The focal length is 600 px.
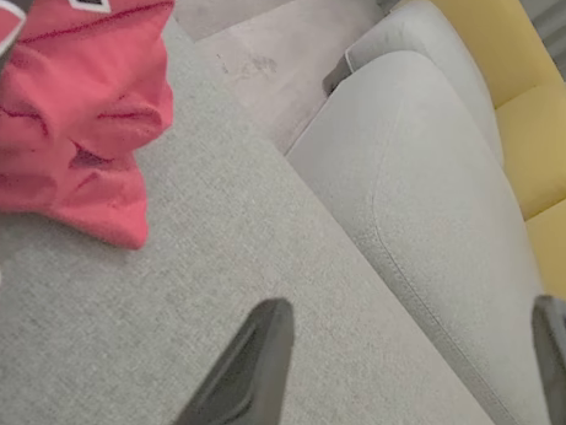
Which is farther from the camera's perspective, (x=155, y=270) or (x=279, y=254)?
(x=279, y=254)

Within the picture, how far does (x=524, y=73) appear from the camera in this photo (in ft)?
8.914

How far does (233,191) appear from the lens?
0.342 meters

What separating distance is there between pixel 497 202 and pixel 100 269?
106.0 cm

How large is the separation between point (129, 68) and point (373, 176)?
544 mm

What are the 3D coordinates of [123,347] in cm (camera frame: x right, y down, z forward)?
(-5.5, 4.7, 22.1)

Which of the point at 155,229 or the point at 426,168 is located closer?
the point at 155,229

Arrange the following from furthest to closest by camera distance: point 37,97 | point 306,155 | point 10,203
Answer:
point 306,155 → point 10,203 → point 37,97

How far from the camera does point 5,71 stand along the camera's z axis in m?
0.179

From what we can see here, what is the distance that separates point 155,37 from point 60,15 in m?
0.036

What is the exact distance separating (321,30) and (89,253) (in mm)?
2106

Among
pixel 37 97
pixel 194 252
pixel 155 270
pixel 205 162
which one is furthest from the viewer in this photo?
pixel 205 162

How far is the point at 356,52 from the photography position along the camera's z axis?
186.0 cm

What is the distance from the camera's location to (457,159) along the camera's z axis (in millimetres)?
1024

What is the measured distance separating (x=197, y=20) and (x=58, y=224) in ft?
4.109

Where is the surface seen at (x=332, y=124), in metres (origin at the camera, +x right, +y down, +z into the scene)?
(0.089, -0.155, 1.082)

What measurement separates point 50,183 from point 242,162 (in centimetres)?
17.9

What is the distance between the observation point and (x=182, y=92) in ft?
1.205

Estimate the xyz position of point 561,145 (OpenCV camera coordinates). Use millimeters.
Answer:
(933, -236, 1914)

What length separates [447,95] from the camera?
1346 mm

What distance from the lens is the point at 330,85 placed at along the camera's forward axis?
1.928m

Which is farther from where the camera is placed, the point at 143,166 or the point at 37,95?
the point at 143,166

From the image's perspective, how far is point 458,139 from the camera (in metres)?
1.161
